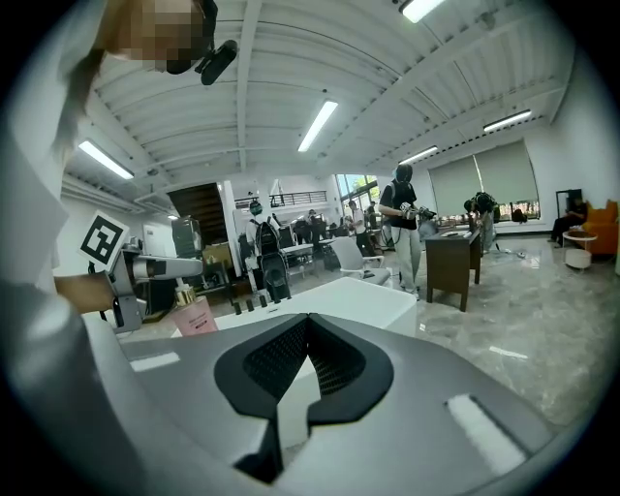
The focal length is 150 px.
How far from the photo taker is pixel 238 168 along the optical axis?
2.792 m

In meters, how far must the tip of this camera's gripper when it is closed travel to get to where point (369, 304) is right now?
0.823

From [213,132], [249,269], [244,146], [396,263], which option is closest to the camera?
[213,132]

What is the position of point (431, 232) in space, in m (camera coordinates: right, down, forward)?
(4.125, -0.341, 4.115)

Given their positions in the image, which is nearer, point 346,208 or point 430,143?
point 430,143

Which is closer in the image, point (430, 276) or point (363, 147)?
point (430, 276)

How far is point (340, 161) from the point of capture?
3.696m

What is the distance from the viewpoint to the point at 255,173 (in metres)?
2.975

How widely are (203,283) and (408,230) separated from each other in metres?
3.459

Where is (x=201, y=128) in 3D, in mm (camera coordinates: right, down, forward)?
(-1552, -1642, 1476)

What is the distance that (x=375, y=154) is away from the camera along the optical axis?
344.7 centimetres

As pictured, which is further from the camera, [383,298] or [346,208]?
[346,208]

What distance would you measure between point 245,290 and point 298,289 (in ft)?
3.779

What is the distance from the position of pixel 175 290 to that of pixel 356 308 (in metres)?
0.829

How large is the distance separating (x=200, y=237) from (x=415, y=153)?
5886 millimetres

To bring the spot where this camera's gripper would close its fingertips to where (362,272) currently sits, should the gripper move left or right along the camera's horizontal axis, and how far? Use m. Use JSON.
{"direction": "right", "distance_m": 0.530}

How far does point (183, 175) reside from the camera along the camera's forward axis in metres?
2.348

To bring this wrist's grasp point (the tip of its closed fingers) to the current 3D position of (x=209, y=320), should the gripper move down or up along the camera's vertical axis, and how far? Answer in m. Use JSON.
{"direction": "down", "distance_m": 0.085}

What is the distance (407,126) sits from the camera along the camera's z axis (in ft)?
7.149

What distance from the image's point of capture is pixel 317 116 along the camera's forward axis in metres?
1.559

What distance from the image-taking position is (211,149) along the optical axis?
6.640ft

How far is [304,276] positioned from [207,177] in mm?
3117

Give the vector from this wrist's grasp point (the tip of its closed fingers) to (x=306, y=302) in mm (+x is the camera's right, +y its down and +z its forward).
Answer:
(-15, 370, 886)

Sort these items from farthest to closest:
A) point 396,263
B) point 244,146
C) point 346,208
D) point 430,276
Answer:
point 346,208
point 396,263
point 244,146
point 430,276

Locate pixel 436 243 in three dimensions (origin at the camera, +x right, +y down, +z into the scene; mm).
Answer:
(1268, 6, 1198)

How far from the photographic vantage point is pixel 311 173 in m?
3.564

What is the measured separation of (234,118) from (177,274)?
7.942 ft
